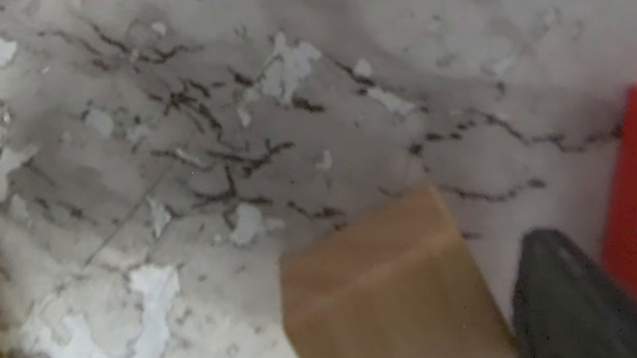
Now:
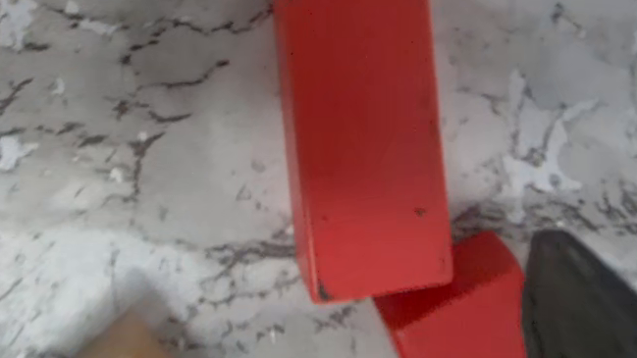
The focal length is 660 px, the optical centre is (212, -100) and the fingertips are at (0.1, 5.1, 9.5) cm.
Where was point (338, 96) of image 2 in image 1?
out of view
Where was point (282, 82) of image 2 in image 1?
[612, 228]
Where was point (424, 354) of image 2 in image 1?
out of view
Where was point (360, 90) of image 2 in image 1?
out of view
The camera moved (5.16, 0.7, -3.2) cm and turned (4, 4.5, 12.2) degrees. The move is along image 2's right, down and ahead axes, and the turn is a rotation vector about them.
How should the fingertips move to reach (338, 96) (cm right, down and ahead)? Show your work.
Match in image 1: out of view, so can't triangulate
Depth ≈ 12.9 cm
Right of the camera ≈ 2.5 cm
Down from the camera ≈ 3.6 cm
Offset = (right, down, depth) - fingertips = (2.5, 3.6, 12.9) - (0.1, 5.1, 9.5) = (2.4, -1.5, 3.4) cm
Between the fingers? no
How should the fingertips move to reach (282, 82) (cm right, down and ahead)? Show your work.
Match in image 1: (612, 228)
Lens distortion: small
With the camera's turn undone = (612, 228) rotated by (-4, -4.5, -12.2) degrees = (619, 183)
Shift in x = 619 - 282 = 337 px
Pixels from centre = 619 - 212 = 407 px
Depth = (focal length · move right - pixels from centre · move ahead) / shift = (660 · 5.16 - 407 · (-3.2)) / 337 = (3405.6 - (-1302.4)) / 337 = 4708 / 337 = 14.0 cm
Right of the camera ≈ 1.5 cm
Down from the camera ≈ 3.6 cm
Offset = (right, down, depth) - fingertips = (1.5, 3.6, 14.0) - (0.1, 5.1, 9.5) = (1.4, -1.5, 4.5) cm
Between the fingers? no
